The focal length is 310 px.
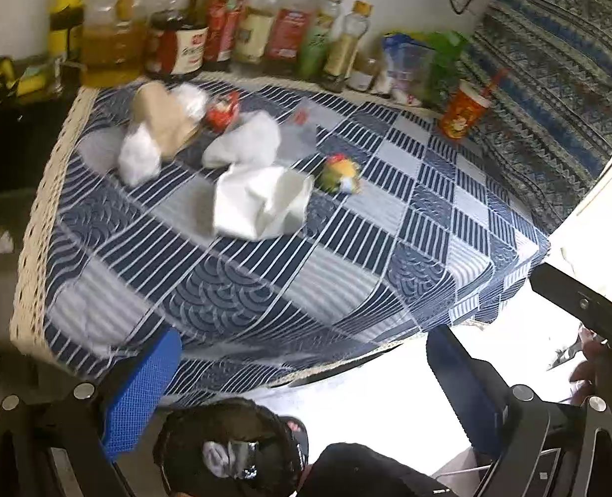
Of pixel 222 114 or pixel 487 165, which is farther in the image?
pixel 487 165

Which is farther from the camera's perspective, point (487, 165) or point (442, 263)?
point (487, 165)

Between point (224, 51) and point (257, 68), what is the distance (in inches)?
2.68

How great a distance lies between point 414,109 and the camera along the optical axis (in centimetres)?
64.7

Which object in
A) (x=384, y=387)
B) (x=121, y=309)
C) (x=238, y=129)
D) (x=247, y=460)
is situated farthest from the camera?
(x=384, y=387)

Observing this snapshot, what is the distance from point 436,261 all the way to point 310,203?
0.165 metres

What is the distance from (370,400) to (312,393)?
240 millimetres

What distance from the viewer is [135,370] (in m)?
0.079

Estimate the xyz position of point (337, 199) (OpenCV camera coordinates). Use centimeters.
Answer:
(3.7, -5.7, 35.4)

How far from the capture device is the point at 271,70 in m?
0.514

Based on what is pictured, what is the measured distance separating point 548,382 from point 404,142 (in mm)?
1707

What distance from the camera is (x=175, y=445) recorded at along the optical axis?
0.415 metres

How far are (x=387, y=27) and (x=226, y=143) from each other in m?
0.524

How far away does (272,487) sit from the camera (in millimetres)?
441

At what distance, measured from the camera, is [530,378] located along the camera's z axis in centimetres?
131.9

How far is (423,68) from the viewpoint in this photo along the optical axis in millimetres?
590

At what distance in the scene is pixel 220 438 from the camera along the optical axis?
0.490 meters

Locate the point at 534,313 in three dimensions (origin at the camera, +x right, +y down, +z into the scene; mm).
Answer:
(1559, 450, 1639)

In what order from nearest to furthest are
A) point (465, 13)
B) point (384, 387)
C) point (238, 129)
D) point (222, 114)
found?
point (238, 129) < point (222, 114) < point (465, 13) < point (384, 387)

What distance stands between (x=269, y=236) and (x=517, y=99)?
635 mm

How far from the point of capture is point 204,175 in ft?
1.023

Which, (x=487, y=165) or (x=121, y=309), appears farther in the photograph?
(x=487, y=165)

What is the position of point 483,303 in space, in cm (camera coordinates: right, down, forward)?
(41.0, 12.9, 61.9)
